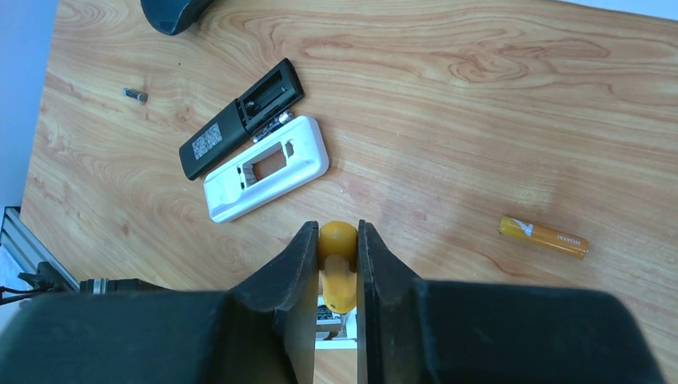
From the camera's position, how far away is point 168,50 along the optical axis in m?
0.391

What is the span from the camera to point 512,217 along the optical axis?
0.199 m

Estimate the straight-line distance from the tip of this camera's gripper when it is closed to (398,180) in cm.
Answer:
10.4

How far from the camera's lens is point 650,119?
0.169m

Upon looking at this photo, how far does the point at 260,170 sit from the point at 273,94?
0.216 ft

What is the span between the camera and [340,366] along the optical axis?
254mm

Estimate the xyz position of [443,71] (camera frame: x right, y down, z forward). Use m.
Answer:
(0.071, -0.078, 0.224)

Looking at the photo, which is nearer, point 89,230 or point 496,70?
point 496,70

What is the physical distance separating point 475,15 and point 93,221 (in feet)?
1.681

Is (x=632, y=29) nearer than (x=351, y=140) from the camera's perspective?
Yes

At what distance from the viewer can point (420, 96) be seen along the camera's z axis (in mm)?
231

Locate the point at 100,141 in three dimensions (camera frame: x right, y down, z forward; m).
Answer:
(-0.323, -0.067, 0.468)

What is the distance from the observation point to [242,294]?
75 millimetres

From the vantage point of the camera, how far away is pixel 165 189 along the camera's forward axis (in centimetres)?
38.1

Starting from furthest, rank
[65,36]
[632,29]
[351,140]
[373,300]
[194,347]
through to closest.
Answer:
[65,36]
[351,140]
[632,29]
[373,300]
[194,347]

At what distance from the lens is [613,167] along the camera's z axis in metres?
0.175

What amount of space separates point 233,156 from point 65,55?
43.4 centimetres

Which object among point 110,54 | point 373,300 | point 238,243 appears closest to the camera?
point 373,300

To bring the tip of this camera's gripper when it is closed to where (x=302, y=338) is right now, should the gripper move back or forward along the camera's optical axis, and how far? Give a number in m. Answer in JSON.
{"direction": "back", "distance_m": 0.074}

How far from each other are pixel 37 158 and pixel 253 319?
74.1 centimetres

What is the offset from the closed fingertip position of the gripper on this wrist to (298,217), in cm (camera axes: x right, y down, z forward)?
(-2.4, 0.4, 13.2)

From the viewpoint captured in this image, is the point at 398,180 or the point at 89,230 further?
the point at 89,230

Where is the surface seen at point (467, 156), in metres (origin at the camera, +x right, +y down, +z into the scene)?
(0.082, -0.021, 0.214)

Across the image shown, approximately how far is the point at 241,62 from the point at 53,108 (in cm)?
44.1

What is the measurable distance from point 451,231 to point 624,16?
0.475 feet

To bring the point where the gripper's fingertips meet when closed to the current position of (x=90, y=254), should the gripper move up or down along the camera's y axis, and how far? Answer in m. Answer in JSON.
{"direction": "down", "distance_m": 0.071}

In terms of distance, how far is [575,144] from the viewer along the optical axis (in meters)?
0.185
